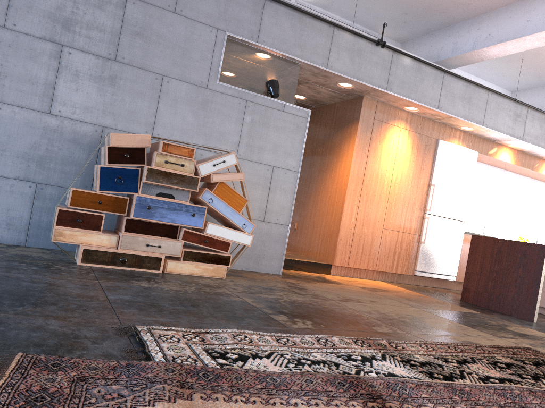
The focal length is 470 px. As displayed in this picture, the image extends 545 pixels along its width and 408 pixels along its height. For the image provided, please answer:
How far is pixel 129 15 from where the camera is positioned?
16.2 feet

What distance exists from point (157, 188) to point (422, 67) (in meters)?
4.38

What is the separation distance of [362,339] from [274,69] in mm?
3910

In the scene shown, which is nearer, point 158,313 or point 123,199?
point 158,313

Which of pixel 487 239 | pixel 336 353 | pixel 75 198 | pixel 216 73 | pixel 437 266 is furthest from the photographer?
pixel 437 266

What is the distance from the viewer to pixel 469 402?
2227 millimetres

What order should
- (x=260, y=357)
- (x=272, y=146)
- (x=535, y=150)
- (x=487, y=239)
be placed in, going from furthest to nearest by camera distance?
(x=535, y=150)
(x=487, y=239)
(x=272, y=146)
(x=260, y=357)

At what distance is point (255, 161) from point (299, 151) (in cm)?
63

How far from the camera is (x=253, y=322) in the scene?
3.15 meters

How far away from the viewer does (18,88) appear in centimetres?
453

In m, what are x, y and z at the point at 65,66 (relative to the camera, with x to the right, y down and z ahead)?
(-2.27, -1.48, 4.69)

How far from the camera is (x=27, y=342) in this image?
2047 mm

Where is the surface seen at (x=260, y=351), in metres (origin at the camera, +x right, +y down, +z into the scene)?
(-0.17, 0.72, 2.45)

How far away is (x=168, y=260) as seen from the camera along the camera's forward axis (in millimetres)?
4566

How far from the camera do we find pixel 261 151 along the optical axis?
5765 millimetres

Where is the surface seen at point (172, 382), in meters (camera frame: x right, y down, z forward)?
(-0.46, 0.64, 1.79)

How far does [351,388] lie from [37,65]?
432 cm

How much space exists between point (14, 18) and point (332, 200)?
460cm

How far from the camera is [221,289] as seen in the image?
418cm

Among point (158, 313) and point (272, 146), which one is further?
point (272, 146)

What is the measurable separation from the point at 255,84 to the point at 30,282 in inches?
141

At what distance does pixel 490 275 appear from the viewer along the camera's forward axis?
6.37 meters

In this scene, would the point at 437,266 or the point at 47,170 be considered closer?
the point at 47,170
